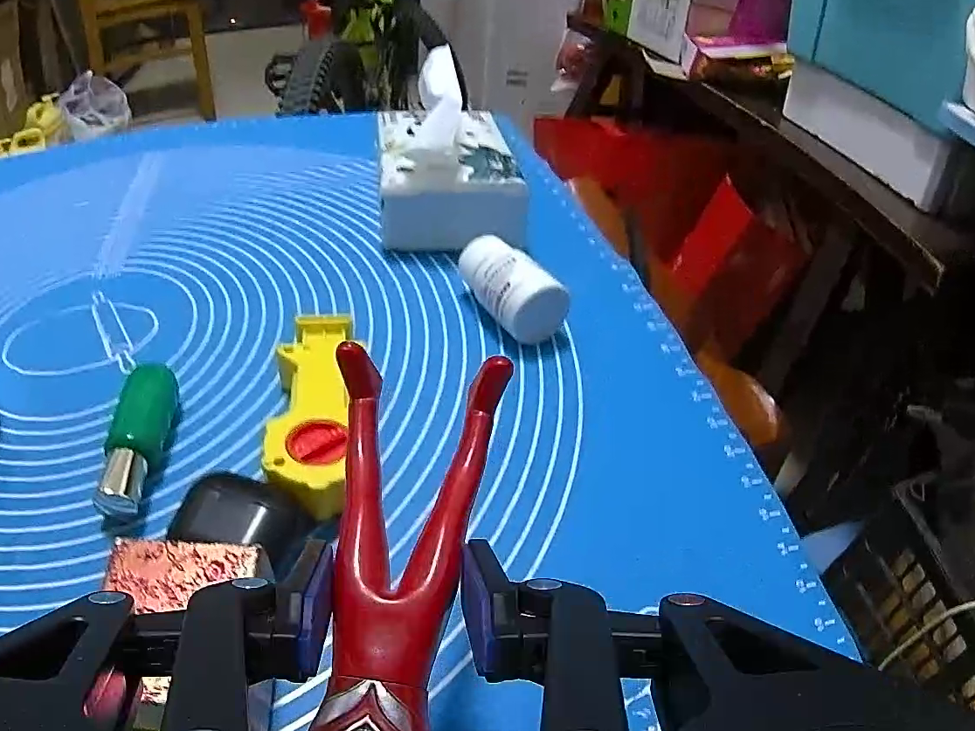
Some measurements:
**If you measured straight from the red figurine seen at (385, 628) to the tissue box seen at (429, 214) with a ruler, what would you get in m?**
Approximately 0.317 meters

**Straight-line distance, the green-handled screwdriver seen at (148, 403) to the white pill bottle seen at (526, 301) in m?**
Approximately 0.188 meters

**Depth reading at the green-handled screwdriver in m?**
Approximately 0.276 meters

